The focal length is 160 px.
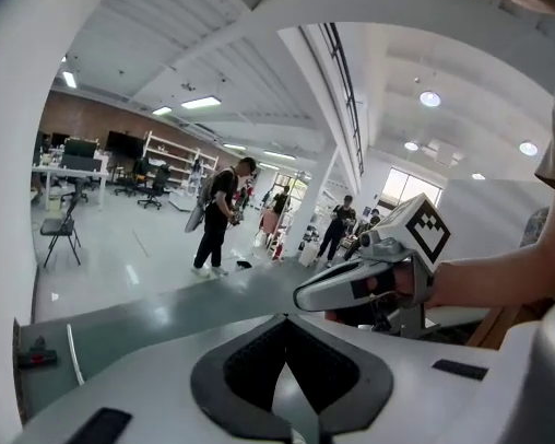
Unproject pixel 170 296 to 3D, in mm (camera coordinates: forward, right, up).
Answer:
(1224, -937, -638)

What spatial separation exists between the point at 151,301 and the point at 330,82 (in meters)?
3.02

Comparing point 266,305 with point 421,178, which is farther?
point 421,178

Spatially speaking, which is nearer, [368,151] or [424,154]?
[424,154]

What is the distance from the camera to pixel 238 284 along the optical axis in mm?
1798

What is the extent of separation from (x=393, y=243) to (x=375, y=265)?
31mm

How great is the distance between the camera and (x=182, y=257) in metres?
2.42

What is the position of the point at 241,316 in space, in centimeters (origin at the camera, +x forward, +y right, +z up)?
(132.9, -32.4, -84.1)

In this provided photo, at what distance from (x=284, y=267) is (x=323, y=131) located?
2.45 m

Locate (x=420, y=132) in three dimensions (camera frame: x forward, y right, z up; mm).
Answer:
(4990, 5673, 3728)

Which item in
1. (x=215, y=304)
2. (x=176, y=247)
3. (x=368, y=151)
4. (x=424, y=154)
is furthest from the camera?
(x=368, y=151)

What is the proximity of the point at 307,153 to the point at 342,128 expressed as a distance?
196.8 centimetres

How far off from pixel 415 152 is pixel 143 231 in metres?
9.73

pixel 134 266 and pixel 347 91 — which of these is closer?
pixel 134 266

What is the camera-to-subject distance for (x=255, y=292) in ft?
5.78

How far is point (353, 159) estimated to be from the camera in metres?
4.17

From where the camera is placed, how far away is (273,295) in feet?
6.01

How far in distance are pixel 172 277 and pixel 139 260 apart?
56.4cm

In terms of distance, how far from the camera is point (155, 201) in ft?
13.30

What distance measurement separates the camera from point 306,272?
2.86 m

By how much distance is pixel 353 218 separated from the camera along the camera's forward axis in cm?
320.6

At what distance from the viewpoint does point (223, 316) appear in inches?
49.41

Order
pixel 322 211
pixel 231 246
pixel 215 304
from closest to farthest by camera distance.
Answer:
pixel 215 304 < pixel 231 246 < pixel 322 211
